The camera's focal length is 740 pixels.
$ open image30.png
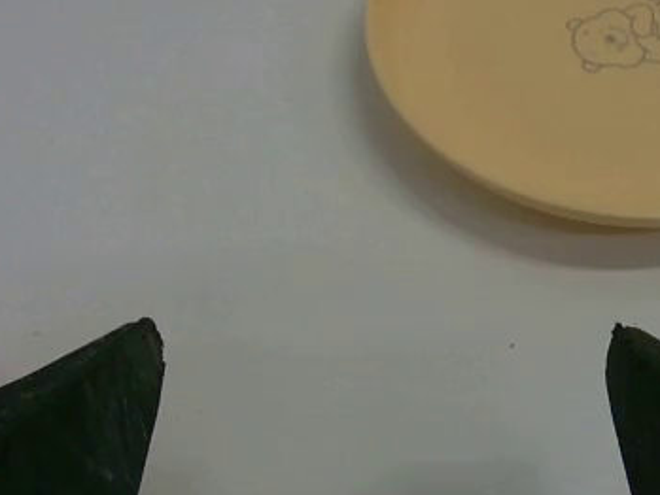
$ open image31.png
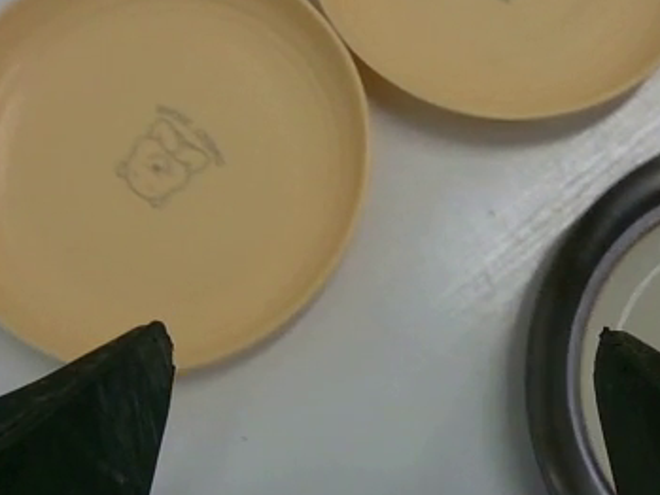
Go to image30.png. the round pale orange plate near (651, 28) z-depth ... 27.7 cm
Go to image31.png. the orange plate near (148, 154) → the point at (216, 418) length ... 13.0 cm
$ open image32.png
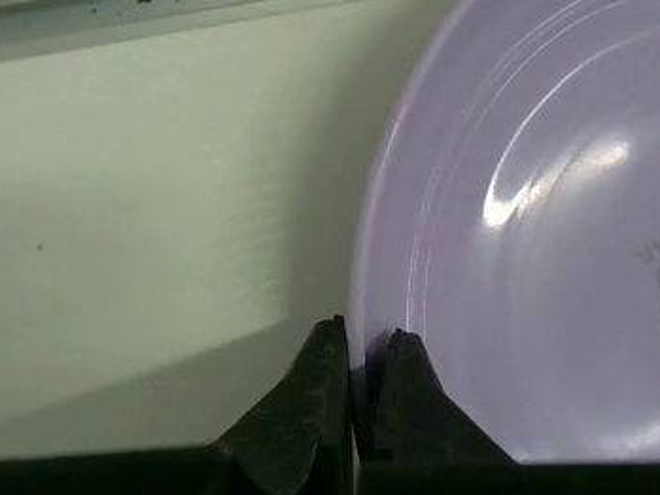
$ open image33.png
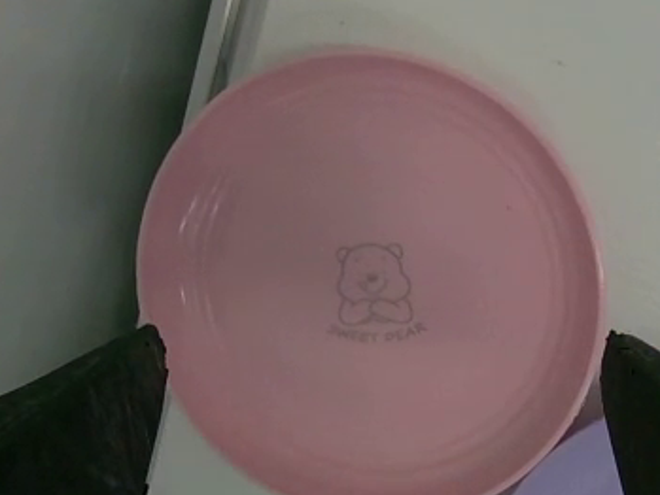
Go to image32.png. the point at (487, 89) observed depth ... 15.3 cm
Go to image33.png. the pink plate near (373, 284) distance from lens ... 32.7 cm
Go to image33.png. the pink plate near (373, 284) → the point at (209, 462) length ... 12.5 cm
